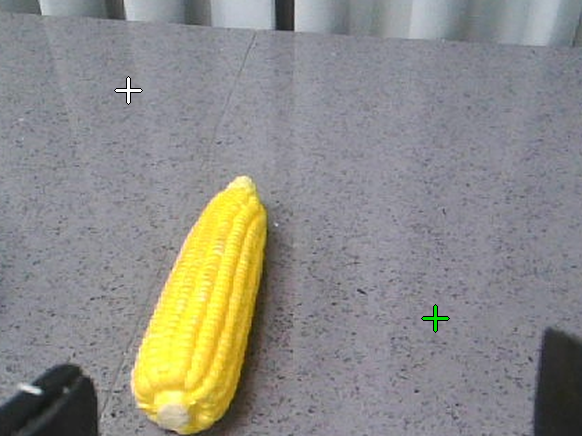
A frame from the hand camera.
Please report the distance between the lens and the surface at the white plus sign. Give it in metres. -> About 0.593 m.
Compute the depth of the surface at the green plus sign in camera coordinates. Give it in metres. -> About 0.388 m.
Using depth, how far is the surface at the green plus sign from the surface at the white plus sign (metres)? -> About 0.345 m.
